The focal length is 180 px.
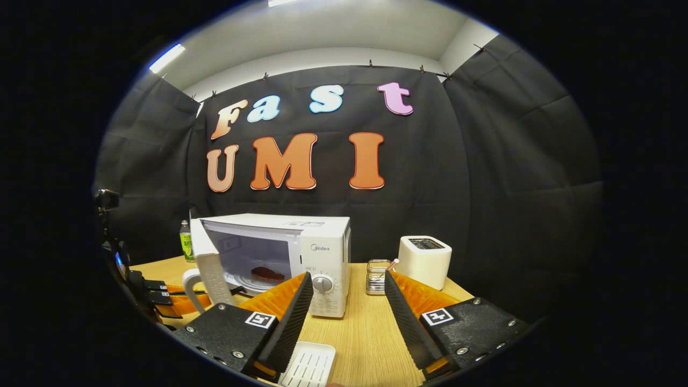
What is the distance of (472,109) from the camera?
0.639m

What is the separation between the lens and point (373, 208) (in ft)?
2.463

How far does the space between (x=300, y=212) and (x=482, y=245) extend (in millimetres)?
880

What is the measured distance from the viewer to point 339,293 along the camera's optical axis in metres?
0.291

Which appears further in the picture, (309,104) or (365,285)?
(309,104)

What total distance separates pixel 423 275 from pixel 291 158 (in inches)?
29.45

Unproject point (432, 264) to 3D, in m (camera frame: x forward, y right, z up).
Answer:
(0.368, 0.223, -0.192)

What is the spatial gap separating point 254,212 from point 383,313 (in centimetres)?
76.2

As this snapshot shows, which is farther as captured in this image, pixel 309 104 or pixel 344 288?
pixel 309 104

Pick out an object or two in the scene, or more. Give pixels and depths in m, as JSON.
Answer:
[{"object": "small rack", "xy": [377, 277], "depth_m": 0.444}]

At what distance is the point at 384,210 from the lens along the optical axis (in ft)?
2.454

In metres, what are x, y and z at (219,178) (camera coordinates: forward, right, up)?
(0.796, -0.748, 0.130)

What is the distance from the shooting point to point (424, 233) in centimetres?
73.0

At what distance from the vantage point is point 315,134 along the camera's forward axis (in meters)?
0.758

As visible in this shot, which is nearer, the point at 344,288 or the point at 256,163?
the point at 344,288

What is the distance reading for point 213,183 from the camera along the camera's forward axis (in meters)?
0.797

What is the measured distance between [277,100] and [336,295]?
1077 millimetres

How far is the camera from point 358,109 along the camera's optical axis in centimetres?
75.9
